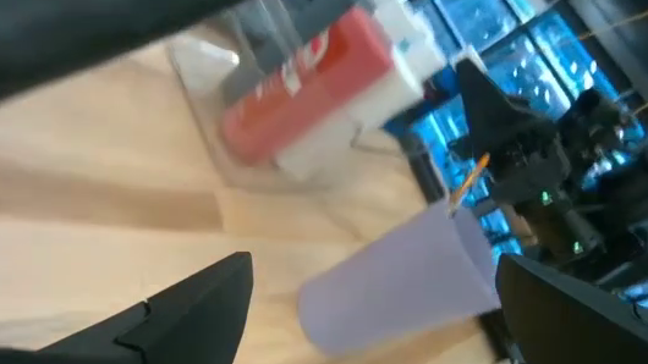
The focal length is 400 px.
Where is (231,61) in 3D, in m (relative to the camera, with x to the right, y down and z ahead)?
(-0.089, -0.116, 0.393)

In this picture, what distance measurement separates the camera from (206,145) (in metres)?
0.30

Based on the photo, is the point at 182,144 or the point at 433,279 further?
the point at 182,144

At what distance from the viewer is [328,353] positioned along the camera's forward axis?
0.28m

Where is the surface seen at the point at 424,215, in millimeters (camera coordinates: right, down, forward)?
(64, 21, 246)

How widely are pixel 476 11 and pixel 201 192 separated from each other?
525.1cm

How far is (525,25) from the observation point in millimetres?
4431

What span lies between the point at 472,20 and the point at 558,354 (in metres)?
5.35

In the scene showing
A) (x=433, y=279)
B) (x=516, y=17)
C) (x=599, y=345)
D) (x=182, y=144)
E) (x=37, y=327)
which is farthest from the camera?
(x=516, y=17)

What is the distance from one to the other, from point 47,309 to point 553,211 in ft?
1.17

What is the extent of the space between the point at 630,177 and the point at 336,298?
26.9 centimetres

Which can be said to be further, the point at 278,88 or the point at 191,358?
the point at 278,88

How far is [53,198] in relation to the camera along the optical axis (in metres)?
0.20

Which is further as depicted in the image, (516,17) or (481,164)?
(516,17)

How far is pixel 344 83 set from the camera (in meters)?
0.27

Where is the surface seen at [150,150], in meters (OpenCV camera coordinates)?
(-0.109, -0.019, 0.257)

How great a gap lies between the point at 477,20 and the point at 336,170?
500.1 centimetres

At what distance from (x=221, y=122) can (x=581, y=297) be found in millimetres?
290

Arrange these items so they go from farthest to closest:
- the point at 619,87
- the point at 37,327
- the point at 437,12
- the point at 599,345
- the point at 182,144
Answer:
1. the point at 437,12
2. the point at 619,87
3. the point at 182,144
4. the point at 37,327
5. the point at 599,345

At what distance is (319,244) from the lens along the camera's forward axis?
1.158 feet

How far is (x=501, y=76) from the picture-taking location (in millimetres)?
4515

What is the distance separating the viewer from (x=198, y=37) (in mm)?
367

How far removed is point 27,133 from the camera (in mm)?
202
